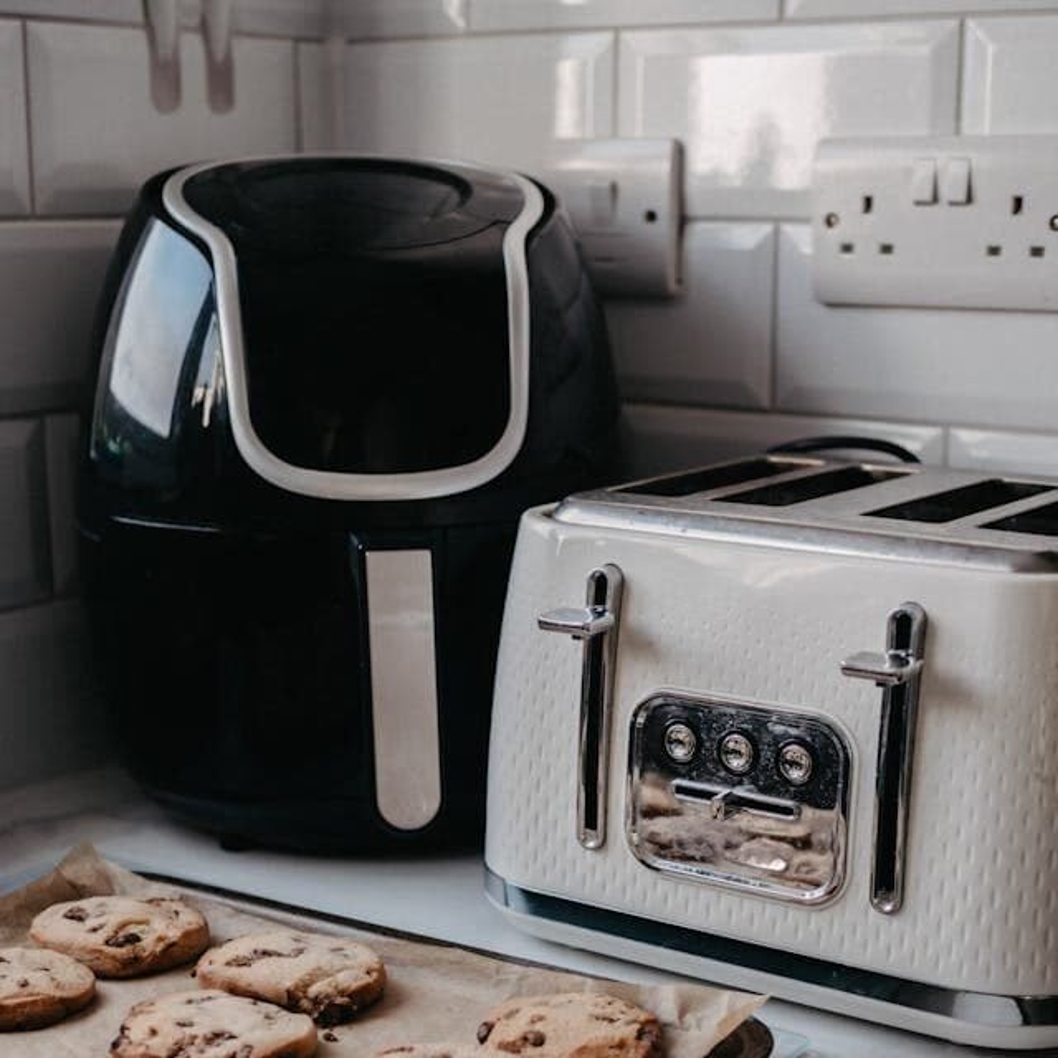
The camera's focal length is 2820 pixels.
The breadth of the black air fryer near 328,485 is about 0.8 feet.
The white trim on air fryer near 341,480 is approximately 0.6 feet in width.
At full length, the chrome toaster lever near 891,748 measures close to 0.4 feet.
